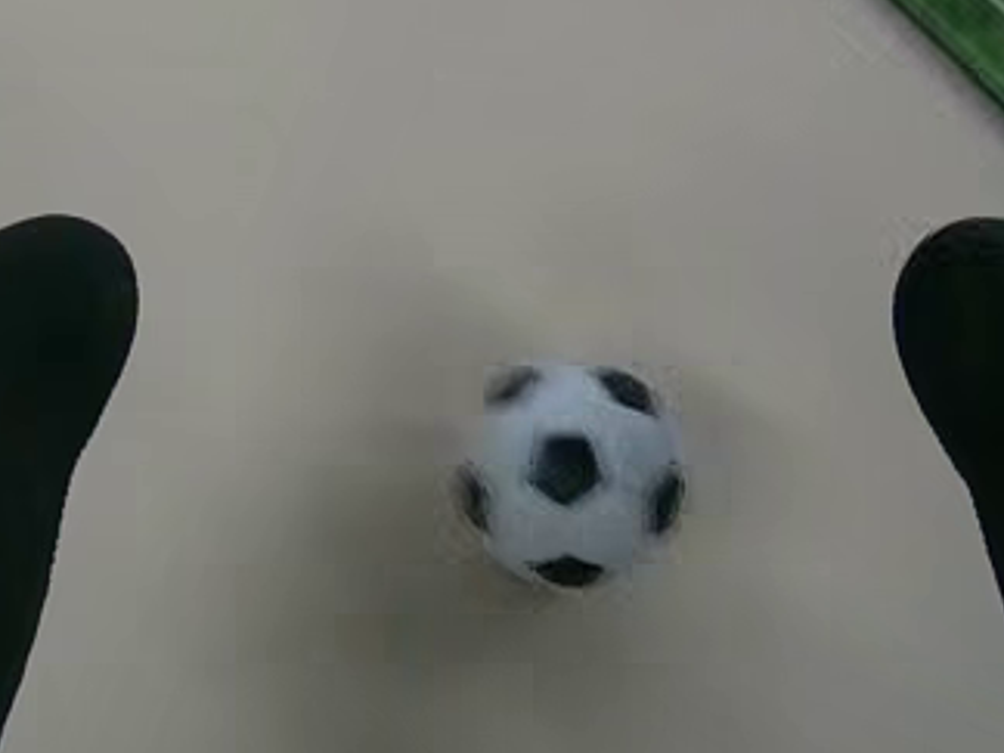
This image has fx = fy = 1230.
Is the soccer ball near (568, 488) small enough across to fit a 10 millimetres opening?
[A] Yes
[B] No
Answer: B
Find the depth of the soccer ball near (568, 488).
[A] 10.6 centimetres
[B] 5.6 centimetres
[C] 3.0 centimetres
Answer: A
